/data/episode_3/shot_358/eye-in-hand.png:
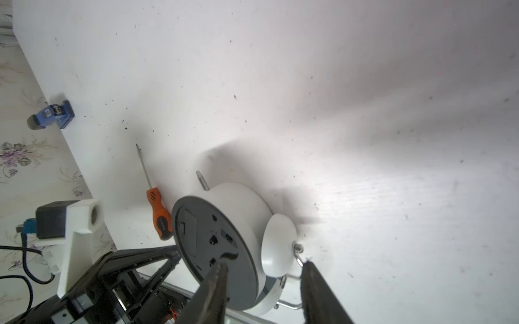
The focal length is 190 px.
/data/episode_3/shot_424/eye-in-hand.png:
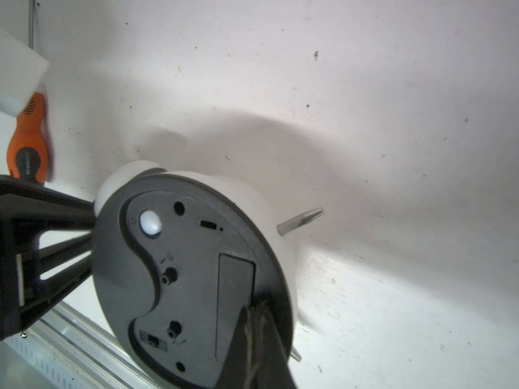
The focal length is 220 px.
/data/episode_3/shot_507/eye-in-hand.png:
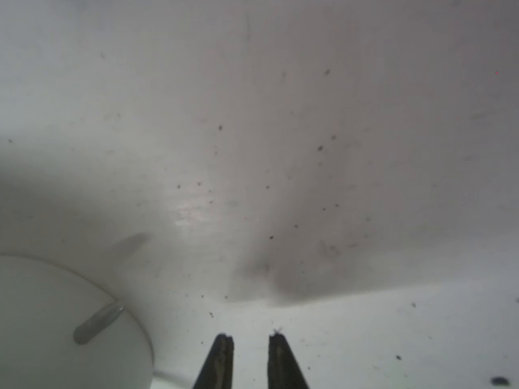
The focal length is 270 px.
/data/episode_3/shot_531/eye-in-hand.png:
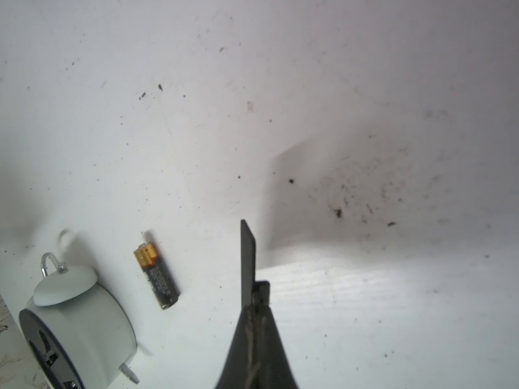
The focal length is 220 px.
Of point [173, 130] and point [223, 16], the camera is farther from point [173, 130].
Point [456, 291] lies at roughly 90 millimeters from the camera.
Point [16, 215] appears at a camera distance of 303 millimeters.
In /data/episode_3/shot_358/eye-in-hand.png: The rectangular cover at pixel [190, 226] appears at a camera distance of 190 millimeters.
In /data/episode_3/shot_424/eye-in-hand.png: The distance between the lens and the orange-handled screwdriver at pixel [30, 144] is 176 millimeters.
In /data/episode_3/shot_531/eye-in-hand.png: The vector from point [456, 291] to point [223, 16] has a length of 148 millimeters.
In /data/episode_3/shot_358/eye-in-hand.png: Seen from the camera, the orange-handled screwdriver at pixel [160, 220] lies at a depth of 312 millimeters.
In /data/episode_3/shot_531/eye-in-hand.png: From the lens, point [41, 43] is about 166 millimeters away.
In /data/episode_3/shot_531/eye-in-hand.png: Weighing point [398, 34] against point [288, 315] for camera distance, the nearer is point [398, 34].
